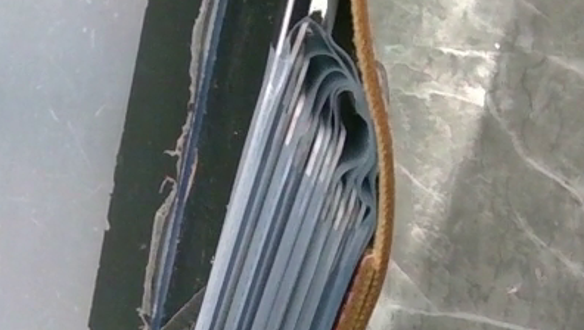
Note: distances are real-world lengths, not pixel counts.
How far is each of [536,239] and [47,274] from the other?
282 millimetres

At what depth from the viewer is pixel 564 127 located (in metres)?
0.18

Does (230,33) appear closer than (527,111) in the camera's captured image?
No

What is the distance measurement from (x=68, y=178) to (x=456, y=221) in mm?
238

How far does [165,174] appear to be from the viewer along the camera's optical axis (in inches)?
11.77

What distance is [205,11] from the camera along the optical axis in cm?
29.3

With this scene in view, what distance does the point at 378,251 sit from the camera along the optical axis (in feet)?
0.27

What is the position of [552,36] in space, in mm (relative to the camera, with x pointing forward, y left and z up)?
(191, -76, 38)

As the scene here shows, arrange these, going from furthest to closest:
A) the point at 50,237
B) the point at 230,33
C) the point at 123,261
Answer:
the point at 50,237 > the point at 123,261 > the point at 230,33

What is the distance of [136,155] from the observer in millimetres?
318

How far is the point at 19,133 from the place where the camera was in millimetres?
411

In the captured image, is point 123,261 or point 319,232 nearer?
point 319,232

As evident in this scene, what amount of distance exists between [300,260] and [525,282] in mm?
123

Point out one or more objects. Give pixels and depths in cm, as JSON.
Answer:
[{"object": "brown leather cover", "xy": [382, 181], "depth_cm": 8.2}]

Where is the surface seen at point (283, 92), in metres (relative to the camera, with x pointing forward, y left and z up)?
(0.091, 0.001, 0.010)

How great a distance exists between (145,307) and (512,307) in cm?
17.5

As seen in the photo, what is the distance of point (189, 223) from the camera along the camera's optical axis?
0.29 metres

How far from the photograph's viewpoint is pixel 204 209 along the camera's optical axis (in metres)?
0.28
